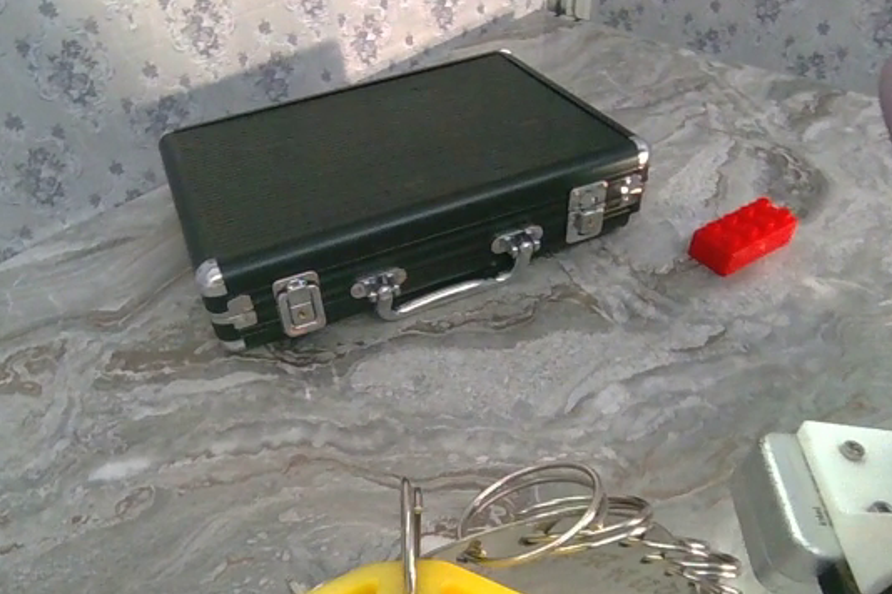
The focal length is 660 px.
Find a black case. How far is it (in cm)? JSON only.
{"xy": [393, 196], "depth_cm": 40.0}
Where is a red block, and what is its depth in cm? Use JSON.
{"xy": [760, 227], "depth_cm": 42.5}
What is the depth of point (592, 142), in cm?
42.3
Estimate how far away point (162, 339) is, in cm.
42.8
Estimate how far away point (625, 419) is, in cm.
35.3
